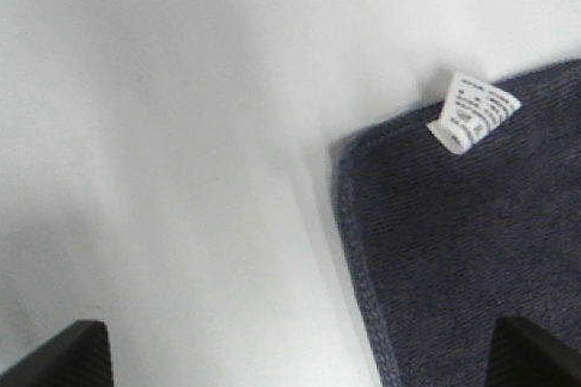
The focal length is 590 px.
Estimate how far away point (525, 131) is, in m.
0.19
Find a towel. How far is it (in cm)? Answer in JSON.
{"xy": [542, 282], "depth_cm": 20.0}
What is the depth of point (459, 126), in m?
0.18
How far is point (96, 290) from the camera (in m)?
0.17
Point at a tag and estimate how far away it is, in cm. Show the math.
Position in the image: (472, 111)
Edge pixels: (453, 153), (490, 84)
Size in pixels = sqrt((490 - 453)**2 + (153 - 84)**2) = 78 px
Actual size ~ 2.3 cm
Depth = focal length * actual size / size in pixels = 590 * 2.3 / 78 = 17.4 cm
